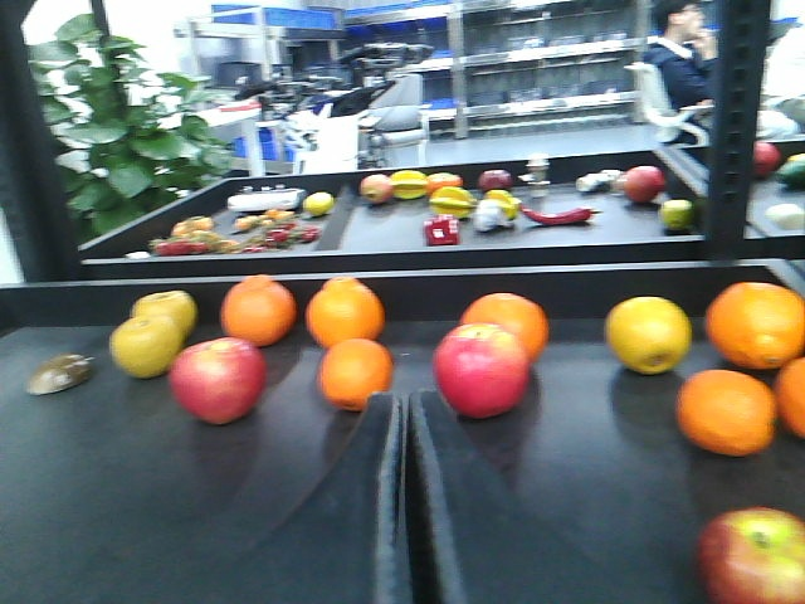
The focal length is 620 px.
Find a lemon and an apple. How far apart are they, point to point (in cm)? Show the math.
Lemon: at (649, 332), depth: about 66.3 cm
Apple: at (216, 376), depth: about 65.5 cm
Offset in the image plane: about 45.9 cm
Depth offset = 66.3 - 65.5 = 0.8 cm
Distance = sqrt(offset in the image plane^2 + depth offset^2) = sqrt(45.9^2 + 0.8^2) = 45.9 cm
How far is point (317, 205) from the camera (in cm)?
152.2
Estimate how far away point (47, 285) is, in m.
1.007
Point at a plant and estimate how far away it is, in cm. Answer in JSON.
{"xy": [127, 164], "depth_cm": 228.8}
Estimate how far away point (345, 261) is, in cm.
100.1
